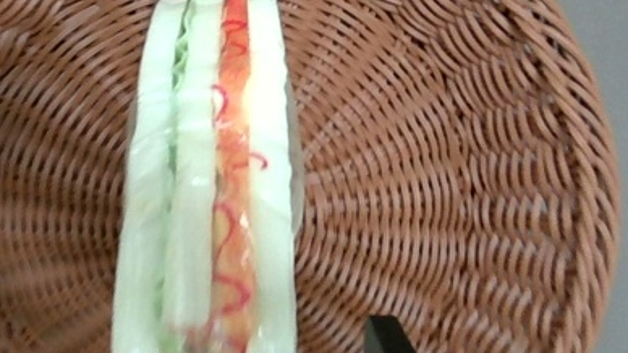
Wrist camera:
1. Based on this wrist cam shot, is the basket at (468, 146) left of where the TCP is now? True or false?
false
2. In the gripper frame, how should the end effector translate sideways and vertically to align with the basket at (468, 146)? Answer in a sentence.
It's 114 millimetres right and 25 millimetres up in the gripper's frame.
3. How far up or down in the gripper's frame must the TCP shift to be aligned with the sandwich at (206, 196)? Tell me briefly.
The gripper should go 30 millimetres up.
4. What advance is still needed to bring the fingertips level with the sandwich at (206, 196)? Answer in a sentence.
The gripper's remaining advance to be level with the sandwich at (206, 196) is 17 millimetres.
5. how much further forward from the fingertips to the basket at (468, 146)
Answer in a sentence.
The axial distance from the jaws to the basket at (468, 146) is 110 millimetres.
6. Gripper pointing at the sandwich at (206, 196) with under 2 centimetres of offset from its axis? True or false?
false
